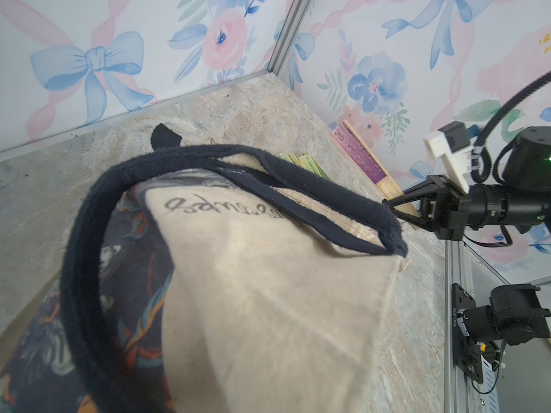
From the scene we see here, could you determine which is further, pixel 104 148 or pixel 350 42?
pixel 350 42

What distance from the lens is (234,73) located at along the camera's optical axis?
0.589 meters

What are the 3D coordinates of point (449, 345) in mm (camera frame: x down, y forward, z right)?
(262, 439, 352)

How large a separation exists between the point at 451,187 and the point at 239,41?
508 millimetres

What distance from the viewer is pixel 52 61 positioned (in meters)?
0.291

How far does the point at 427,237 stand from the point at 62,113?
2.565 feet

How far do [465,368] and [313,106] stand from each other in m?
0.704

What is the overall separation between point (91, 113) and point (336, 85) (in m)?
0.571

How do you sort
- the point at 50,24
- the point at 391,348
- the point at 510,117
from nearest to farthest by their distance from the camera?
the point at 50,24 → the point at 391,348 → the point at 510,117

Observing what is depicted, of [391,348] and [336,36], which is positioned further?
[336,36]

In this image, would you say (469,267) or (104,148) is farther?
(469,267)

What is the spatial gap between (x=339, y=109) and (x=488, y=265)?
65.3 cm

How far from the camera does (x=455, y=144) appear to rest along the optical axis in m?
0.289

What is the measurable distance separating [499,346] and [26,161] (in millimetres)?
892

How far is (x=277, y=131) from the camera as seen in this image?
0.551 meters

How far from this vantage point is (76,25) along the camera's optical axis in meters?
0.287

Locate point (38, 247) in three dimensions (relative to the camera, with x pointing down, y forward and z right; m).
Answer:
(0.041, 0.261, -0.251)

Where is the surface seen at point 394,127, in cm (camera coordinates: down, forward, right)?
(-20.7, 63.1, 33.5)

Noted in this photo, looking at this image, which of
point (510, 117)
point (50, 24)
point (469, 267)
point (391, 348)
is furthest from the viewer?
point (469, 267)

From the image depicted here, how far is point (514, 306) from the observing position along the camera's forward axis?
398 mm

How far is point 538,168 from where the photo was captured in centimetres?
25.9

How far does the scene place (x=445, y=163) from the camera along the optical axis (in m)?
0.299

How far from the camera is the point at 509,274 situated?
2.199 feet
